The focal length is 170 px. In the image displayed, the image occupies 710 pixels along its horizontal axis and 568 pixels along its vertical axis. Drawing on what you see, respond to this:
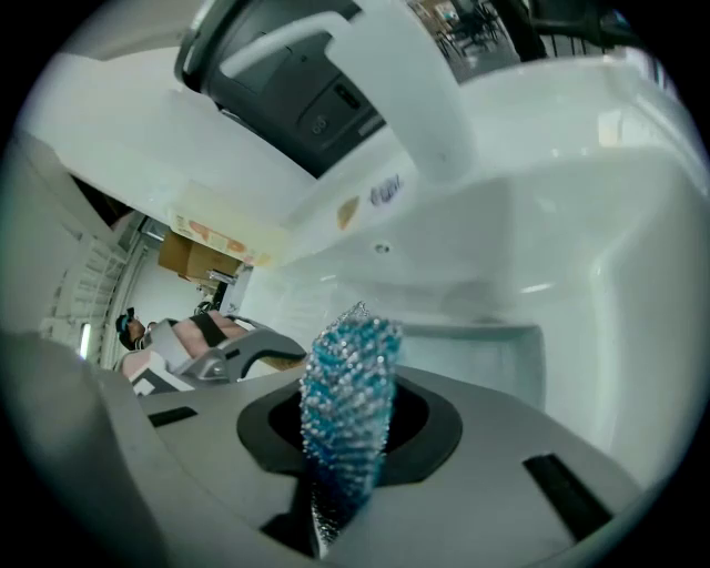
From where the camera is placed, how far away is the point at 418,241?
16.0cm

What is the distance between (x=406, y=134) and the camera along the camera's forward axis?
89mm

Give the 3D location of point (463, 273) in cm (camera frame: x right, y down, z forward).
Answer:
(12.8, -0.9, 18.1)

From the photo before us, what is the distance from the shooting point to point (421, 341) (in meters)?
0.202

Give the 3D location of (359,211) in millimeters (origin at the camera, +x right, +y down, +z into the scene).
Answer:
(5, -79, 181)

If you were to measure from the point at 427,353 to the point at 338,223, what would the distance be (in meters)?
0.197

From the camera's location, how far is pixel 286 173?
41.1 centimetres

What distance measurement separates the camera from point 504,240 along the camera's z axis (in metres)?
0.123

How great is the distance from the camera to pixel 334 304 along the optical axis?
260mm

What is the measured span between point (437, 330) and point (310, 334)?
7.44 inches

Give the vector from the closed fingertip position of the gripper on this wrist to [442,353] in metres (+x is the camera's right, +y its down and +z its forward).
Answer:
(0.113, 0.036, 0.078)

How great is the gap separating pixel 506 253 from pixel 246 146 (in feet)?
1.908

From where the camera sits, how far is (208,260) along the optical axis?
1107 millimetres

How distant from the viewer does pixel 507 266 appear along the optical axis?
0.148m

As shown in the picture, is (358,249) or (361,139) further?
(361,139)

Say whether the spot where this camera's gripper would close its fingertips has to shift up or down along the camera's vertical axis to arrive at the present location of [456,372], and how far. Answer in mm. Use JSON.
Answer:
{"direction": "down", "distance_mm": 54}

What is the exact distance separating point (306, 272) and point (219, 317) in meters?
0.159

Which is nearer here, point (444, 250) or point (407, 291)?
point (444, 250)

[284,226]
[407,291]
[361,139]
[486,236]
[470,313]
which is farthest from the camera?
[361,139]

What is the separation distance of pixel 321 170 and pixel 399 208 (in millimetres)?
501

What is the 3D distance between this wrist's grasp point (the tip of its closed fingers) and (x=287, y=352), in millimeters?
98

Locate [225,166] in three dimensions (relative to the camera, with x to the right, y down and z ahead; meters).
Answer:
(-0.293, -0.259, 0.278)

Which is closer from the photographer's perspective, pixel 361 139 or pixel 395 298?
pixel 395 298

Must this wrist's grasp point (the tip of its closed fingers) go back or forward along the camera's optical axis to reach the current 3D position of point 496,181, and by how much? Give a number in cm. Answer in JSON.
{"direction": "back", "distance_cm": 2.5}

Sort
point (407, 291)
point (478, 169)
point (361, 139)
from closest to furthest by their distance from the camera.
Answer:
point (478, 169) → point (407, 291) → point (361, 139)

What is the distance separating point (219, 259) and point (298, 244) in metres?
1.386

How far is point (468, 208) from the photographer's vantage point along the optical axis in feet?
0.359
